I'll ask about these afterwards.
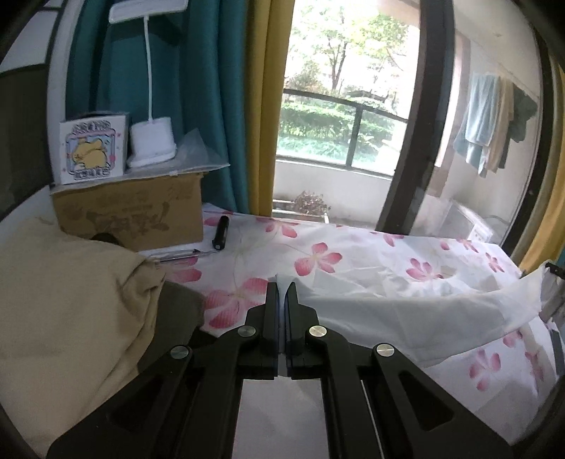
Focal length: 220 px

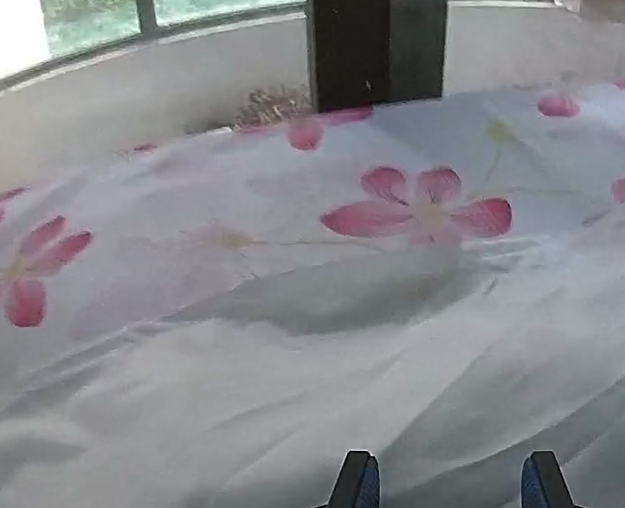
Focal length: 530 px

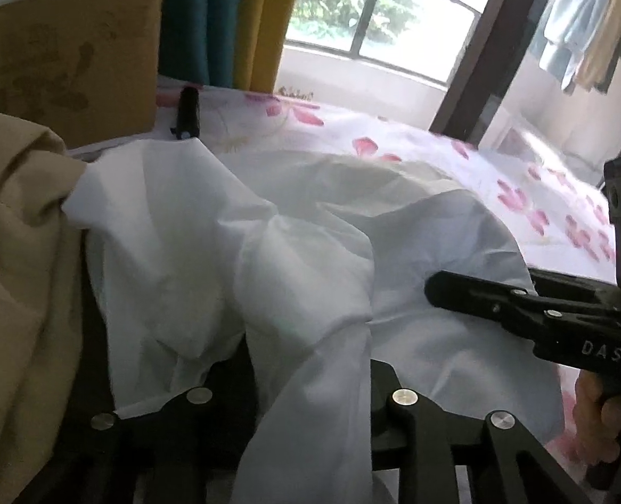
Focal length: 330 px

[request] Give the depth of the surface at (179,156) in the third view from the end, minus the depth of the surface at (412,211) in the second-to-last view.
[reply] 2.4 in.
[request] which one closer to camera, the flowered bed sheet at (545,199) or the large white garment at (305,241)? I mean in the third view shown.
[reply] The large white garment.
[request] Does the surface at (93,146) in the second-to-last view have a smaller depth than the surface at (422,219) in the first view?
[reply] Yes.
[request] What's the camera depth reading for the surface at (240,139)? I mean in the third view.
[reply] 10.8 in.
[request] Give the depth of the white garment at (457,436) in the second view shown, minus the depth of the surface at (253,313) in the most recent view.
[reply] 3.1 in.
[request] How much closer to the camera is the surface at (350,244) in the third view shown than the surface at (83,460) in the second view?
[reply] 2.8 in.
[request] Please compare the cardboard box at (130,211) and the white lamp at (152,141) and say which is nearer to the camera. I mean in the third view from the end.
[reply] The cardboard box.
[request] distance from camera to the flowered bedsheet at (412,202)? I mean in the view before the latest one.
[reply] 11.8 in.
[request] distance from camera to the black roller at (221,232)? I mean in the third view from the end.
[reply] 14.7 in.
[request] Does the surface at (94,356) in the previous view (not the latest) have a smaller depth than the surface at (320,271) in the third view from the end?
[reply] Yes.
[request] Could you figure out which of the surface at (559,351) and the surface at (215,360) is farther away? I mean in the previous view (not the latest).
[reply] The surface at (215,360).
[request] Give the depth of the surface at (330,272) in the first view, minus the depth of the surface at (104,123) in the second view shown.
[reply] -51.3 in.
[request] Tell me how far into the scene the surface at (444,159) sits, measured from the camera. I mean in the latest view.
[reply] 15.2 in.
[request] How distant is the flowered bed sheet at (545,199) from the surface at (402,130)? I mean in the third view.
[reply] 10.4 in.
